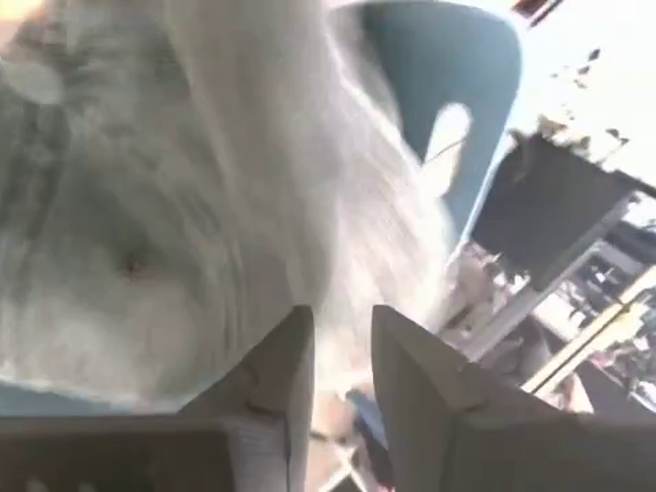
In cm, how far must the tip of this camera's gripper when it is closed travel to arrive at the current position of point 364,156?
5.9

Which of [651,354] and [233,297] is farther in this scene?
[651,354]

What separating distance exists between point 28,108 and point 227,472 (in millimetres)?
143

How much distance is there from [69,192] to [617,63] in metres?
2.841

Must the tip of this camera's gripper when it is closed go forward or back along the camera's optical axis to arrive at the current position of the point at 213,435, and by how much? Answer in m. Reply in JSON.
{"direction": "back", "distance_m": 0.075}

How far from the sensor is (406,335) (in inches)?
3.44

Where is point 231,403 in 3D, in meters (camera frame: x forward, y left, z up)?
(0.060, 0.013, -0.022)

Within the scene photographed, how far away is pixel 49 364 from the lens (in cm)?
14.4

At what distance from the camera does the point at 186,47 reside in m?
0.133

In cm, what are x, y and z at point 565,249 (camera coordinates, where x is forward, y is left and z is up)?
(191.5, -99.7, -1.5)

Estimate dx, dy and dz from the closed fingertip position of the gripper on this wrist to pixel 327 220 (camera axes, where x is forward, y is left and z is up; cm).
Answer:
(3.1, 0.5, 2.7)

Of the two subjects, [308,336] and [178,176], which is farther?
[178,176]

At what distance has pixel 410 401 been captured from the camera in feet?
0.264

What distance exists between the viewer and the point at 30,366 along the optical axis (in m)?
0.143

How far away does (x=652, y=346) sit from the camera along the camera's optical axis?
7.227 ft

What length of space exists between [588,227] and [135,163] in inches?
83.92

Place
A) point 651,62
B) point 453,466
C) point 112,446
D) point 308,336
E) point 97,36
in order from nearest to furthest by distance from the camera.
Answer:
point 112,446 < point 453,466 < point 308,336 < point 97,36 < point 651,62

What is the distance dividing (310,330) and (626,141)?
3.603 m

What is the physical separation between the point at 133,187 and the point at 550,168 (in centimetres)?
230.8

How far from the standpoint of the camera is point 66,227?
141 millimetres

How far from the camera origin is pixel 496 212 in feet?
6.942

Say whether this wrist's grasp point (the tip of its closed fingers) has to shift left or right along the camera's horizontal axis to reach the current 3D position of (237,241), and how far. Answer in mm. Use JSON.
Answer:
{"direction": "left", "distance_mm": 34}

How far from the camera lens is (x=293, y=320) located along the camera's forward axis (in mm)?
94

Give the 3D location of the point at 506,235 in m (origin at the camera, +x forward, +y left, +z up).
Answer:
(2.043, -0.802, 0.046)

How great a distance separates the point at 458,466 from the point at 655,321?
2.647 meters

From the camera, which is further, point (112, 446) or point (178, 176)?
point (178, 176)

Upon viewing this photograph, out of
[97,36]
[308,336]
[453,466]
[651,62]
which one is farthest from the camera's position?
[651,62]
